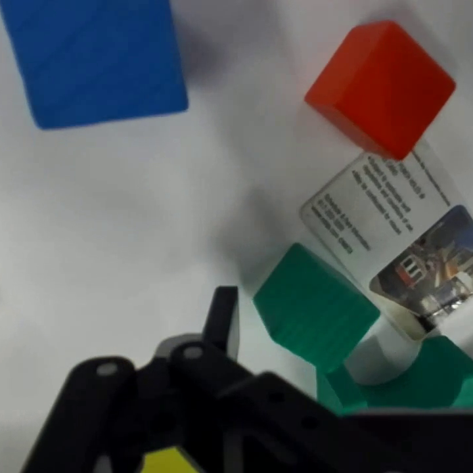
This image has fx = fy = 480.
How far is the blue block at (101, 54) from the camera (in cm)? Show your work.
Actual size ≈ 3.0 cm
Edge pixels: (17, 66), (178, 44)
Apparent size = √((178 - 17)² + (66 - 44)²) = 162 px
Distance from the camera = focal length × actual size / apparent size = 480 × 3.0 / 162 = 8.9 cm
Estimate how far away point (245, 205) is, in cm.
17.0
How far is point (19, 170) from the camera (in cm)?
14.9
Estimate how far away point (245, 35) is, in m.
0.151
